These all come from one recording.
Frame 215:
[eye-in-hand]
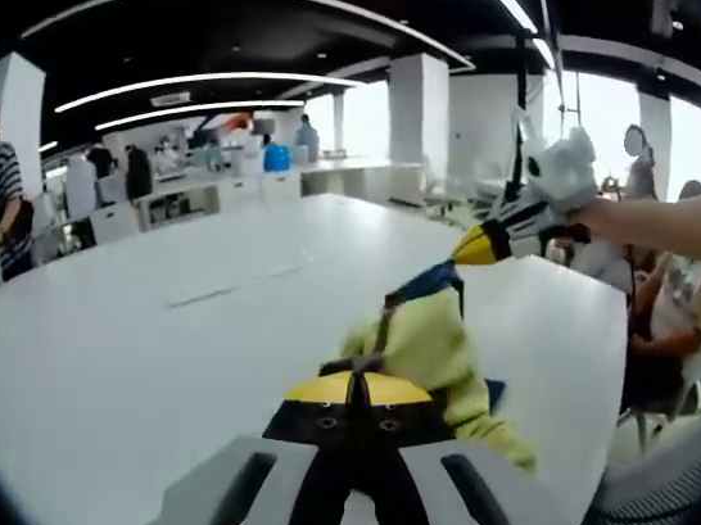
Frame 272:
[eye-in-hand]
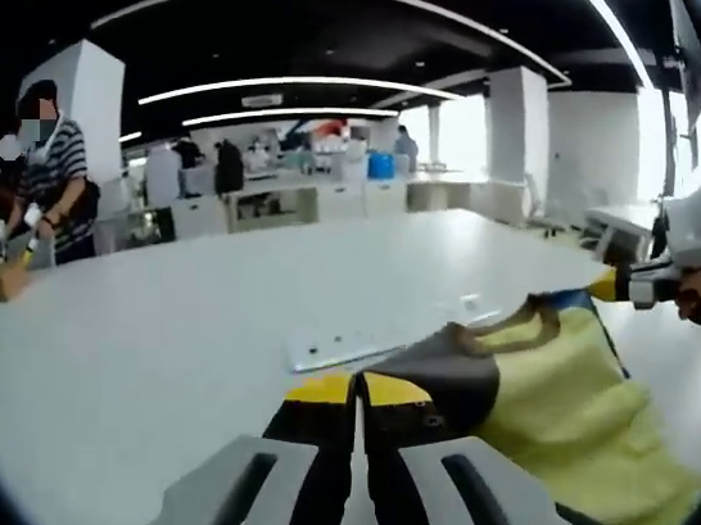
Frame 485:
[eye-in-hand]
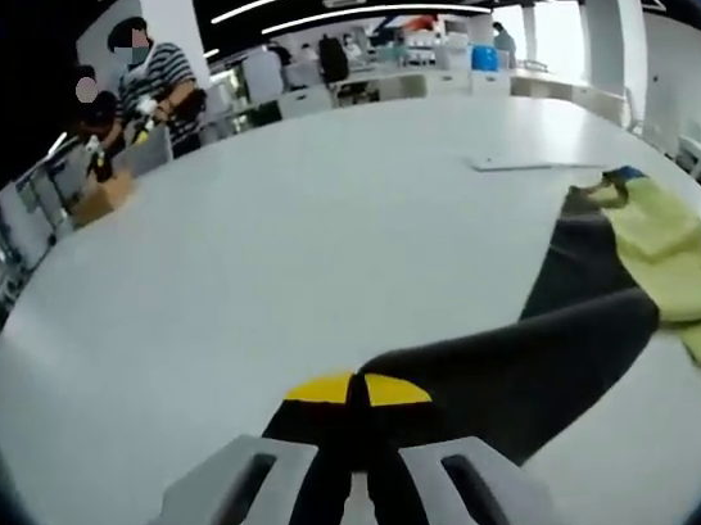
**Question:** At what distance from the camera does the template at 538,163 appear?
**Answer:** 32.4 centimetres.

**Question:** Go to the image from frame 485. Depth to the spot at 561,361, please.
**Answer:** 12.7 centimetres.

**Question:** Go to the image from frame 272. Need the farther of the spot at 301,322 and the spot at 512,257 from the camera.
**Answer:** The spot at 512,257.

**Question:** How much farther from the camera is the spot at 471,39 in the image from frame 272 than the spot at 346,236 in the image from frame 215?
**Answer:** 175.8 centimetres.

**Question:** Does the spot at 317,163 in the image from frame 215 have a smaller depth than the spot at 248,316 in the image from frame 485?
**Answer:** No.

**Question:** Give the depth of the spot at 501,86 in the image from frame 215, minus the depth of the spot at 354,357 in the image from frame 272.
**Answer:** 307.5 centimetres.

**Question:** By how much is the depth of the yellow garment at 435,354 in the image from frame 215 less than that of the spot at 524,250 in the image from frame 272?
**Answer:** 36.4 centimetres.

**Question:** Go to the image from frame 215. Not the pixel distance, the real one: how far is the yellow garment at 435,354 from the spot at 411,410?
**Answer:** 12.7 centimetres.

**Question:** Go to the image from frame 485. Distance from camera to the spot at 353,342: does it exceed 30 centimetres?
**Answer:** No.

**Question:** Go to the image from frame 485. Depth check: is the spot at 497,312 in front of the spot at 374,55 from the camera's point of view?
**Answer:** Yes.

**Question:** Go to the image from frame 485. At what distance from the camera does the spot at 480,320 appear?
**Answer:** 17.3 centimetres.

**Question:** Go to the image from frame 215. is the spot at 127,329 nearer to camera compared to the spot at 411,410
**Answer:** No.

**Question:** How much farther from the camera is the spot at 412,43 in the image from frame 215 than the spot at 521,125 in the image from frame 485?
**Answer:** 268.3 centimetres.

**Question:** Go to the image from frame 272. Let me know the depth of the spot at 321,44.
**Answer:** 286.9 centimetres.

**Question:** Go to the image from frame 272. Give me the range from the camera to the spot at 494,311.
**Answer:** 34.2 centimetres.

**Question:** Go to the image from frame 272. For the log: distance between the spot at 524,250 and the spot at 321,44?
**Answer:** 386.8 centimetres.

